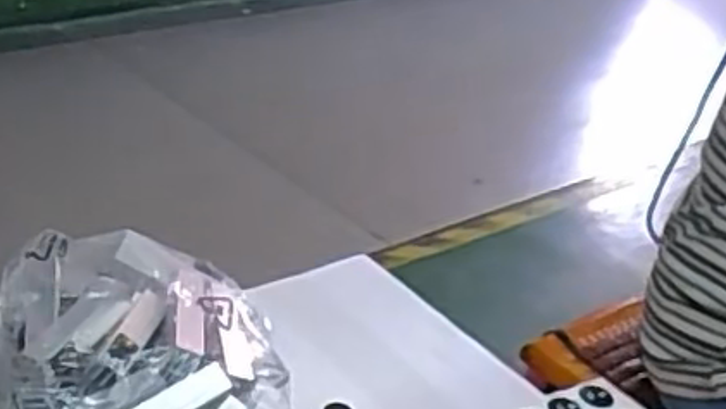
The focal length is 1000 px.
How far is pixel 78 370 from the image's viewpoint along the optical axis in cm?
59.9

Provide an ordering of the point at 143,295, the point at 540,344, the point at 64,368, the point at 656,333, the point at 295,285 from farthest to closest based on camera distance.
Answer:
the point at 540,344
the point at 656,333
the point at 295,285
the point at 143,295
the point at 64,368

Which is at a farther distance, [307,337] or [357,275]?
[357,275]

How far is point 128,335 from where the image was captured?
632 millimetres

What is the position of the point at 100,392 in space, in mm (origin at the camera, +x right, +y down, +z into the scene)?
(-161, 116, 603)

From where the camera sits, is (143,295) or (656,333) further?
(656,333)

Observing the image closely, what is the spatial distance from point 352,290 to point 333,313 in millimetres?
43

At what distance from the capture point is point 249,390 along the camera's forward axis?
2.105 ft

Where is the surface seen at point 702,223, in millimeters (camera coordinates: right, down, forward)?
(297, 17, 962)

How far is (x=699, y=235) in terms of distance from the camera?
965 mm

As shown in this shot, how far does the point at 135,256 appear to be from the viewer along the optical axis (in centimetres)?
70.1

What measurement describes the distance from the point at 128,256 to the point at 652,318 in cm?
53.3

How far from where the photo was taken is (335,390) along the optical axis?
2.541 ft

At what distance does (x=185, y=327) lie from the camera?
0.647 meters

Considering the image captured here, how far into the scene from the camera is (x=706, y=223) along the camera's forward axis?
0.959m

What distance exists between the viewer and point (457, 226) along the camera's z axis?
8.059ft

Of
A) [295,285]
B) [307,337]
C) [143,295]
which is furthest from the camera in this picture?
[295,285]

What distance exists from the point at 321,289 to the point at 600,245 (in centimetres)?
169.7

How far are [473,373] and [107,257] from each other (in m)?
0.304

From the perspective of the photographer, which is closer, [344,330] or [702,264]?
[344,330]

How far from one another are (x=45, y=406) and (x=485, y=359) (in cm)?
37.2

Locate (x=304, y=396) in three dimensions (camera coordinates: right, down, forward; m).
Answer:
(-0.045, 0.143, 0.756)

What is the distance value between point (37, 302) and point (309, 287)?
12.59 inches
